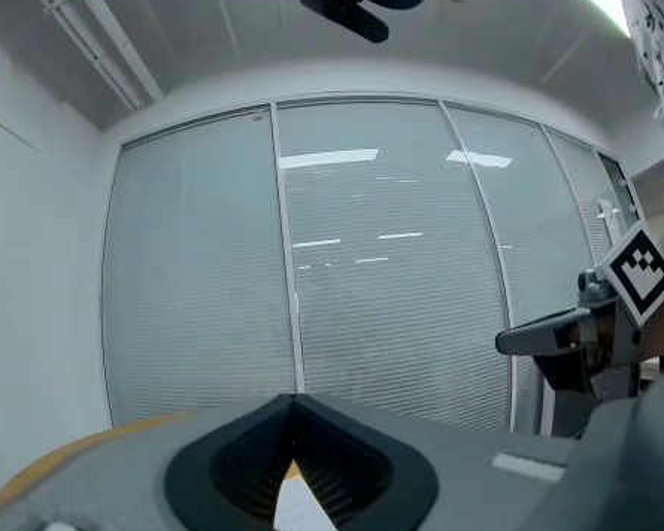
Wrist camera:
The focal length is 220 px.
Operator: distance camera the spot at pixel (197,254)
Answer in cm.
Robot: 99.0 cm
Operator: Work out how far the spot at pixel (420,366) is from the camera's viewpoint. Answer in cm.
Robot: 97.6 cm
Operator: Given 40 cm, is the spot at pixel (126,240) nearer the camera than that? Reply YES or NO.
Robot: NO
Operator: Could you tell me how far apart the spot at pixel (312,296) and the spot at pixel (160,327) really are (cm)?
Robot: 77.6 cm
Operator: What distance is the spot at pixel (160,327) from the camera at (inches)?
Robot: 34.6 in
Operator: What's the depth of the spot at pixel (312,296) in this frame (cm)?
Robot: 99.7 cm
